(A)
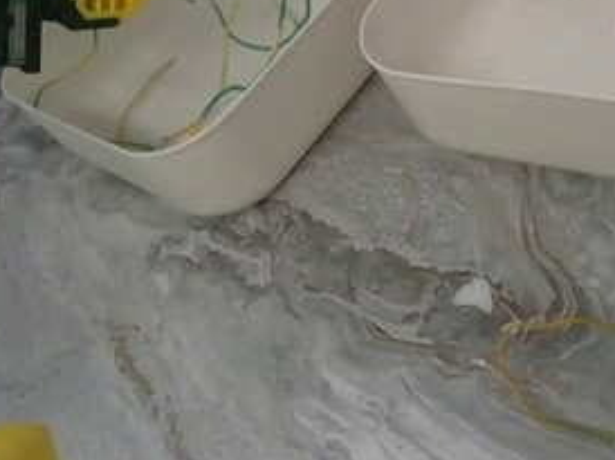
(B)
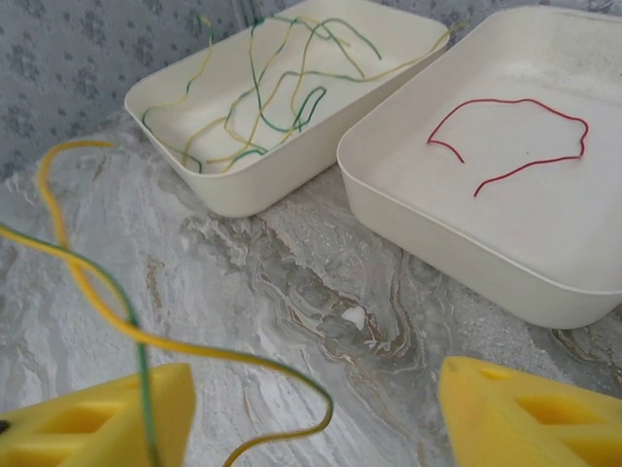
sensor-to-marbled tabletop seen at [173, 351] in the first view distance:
50cm
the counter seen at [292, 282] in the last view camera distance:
36cm
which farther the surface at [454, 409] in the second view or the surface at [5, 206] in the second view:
the surface at [5, 206] in the second view
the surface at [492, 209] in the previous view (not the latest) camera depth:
46cm
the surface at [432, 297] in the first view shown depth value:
45cm
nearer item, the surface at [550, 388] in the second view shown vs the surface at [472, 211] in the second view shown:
the surface at [550, 388] in the second view shown
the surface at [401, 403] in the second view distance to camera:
28cm
